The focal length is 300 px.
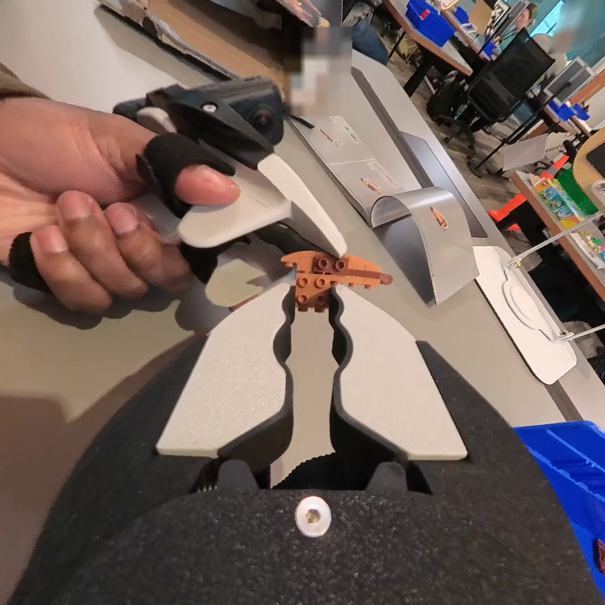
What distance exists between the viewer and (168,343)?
201 millimetres

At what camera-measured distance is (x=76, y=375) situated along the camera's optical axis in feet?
0.56

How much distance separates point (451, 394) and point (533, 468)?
0.02 m

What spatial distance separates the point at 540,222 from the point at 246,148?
1839mm

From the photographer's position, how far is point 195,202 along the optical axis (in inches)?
5.30

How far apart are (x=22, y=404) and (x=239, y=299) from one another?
0.12m

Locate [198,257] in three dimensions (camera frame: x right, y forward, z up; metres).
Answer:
(-0.060, 0.178, 0.027)

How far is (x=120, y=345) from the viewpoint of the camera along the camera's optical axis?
188 millimetres

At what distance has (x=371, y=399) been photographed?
0.07 meters

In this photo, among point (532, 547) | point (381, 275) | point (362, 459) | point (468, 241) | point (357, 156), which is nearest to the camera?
point (532, 547)

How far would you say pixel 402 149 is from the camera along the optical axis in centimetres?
54.7

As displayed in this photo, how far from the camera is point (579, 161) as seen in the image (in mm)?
418

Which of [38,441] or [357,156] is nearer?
[38,441]

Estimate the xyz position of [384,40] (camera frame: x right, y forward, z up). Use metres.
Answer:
(1.212, 4.375, 3.813)

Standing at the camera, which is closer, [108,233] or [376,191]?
[108,233]

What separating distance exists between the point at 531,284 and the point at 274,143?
1.771 feet

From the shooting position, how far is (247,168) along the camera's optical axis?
0.461 feet

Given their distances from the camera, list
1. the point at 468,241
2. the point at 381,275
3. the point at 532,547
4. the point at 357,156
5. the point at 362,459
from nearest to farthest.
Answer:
the point at 532,547, the point at 362,459, the point at 381,275, the point at 468,241, the point at 357,156

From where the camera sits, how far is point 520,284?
0.48 metres

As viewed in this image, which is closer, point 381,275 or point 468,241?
point 381,275

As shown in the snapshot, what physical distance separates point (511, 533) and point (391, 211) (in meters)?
0.39

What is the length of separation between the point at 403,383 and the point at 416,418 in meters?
0.01

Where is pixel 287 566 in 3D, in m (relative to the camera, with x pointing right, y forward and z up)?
(-0.002, 0.044, -0.039)
